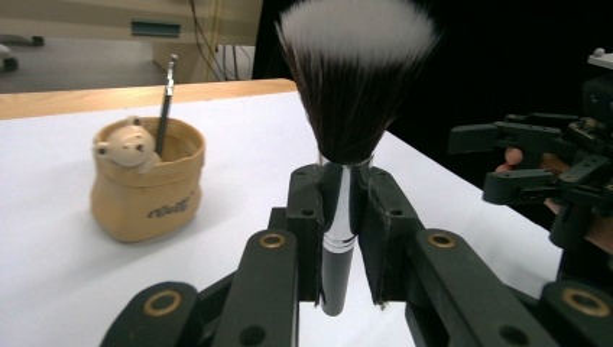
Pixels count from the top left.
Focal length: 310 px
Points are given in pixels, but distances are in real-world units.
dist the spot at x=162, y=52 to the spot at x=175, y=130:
193.6 cm
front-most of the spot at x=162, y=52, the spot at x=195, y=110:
the spot at x=195, y=110
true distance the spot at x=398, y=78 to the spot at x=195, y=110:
42.6 cm
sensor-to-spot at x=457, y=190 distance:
48.7 cm
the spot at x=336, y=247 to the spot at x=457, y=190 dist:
44.8 cm
